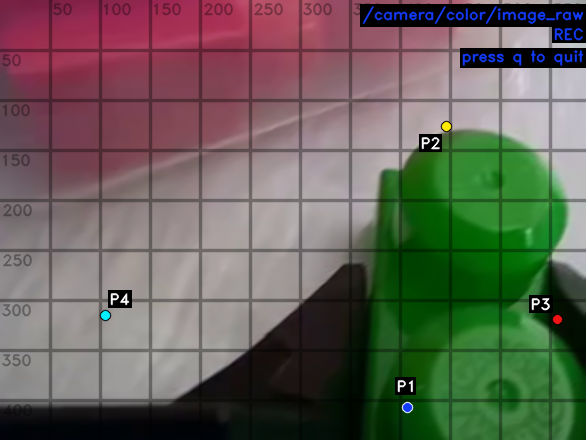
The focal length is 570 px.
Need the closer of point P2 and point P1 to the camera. Point P1
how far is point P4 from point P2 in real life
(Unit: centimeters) 8.6 centimeters
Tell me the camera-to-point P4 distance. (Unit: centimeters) 10.3 centimeters
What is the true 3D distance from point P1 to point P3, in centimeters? 3.4 centimeters
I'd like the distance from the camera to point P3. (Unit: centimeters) 8.4 centimeters
